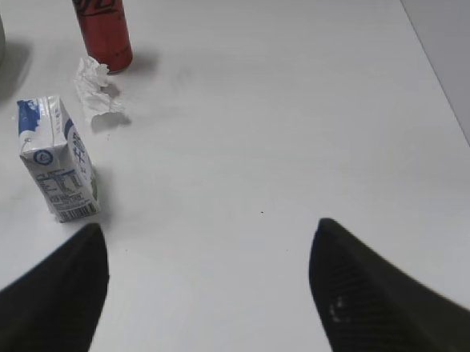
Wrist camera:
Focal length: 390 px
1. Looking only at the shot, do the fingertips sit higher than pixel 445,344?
yes
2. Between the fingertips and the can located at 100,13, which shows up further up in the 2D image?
the can located at 100,13
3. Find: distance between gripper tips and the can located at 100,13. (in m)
0.404 meters
